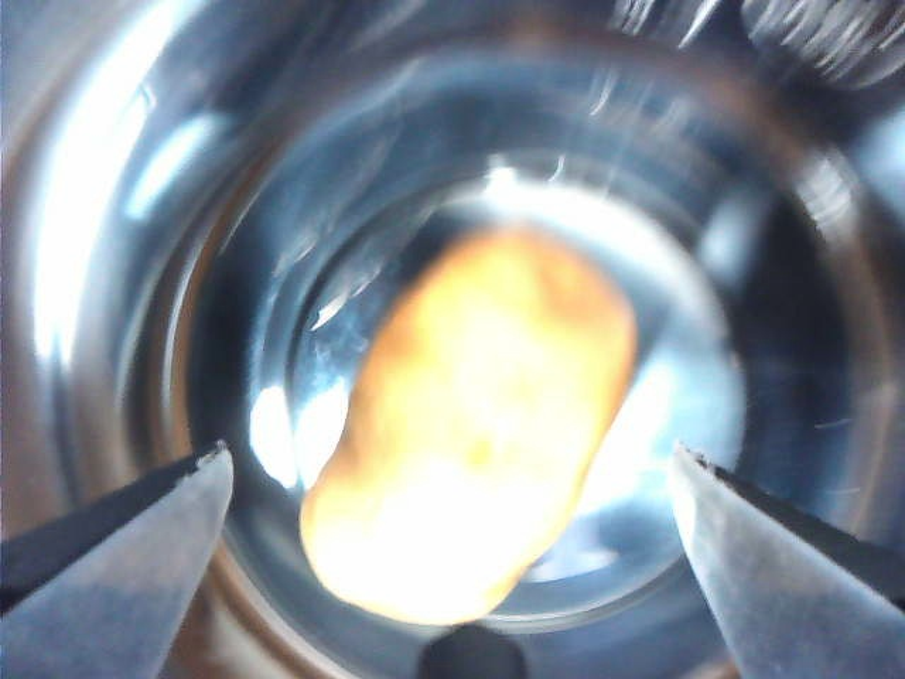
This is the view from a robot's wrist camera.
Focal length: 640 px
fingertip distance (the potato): 0.9 in
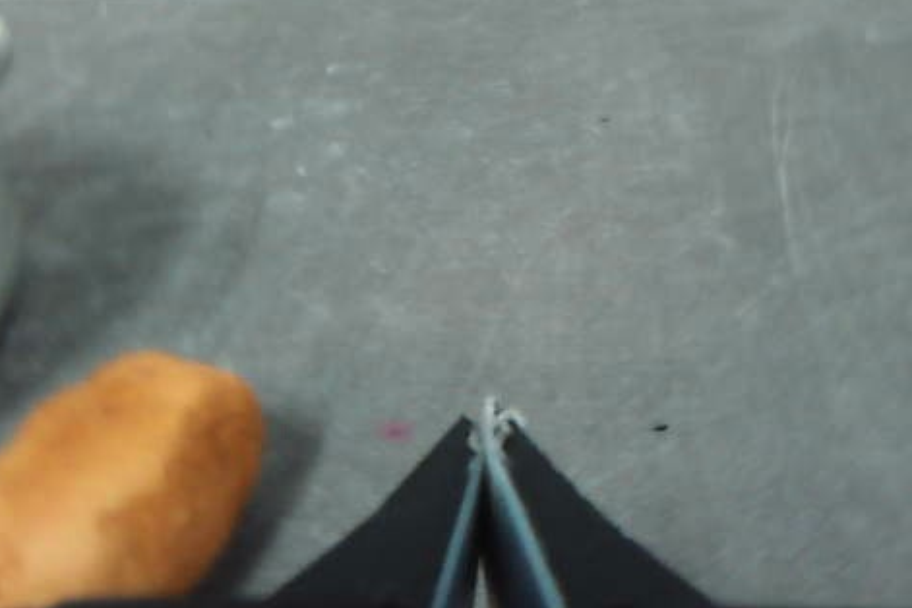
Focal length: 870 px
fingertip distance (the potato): 5.1 in
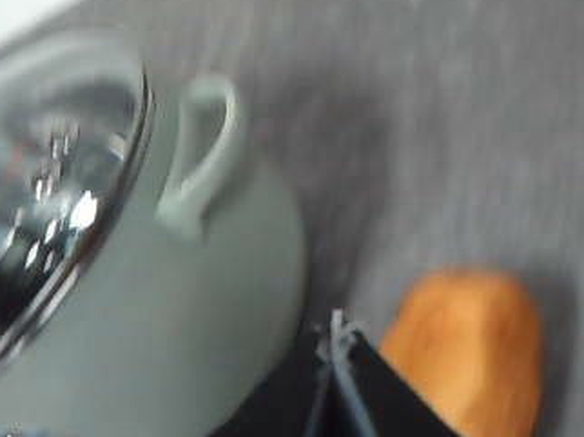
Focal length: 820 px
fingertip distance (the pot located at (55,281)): 7.8 in
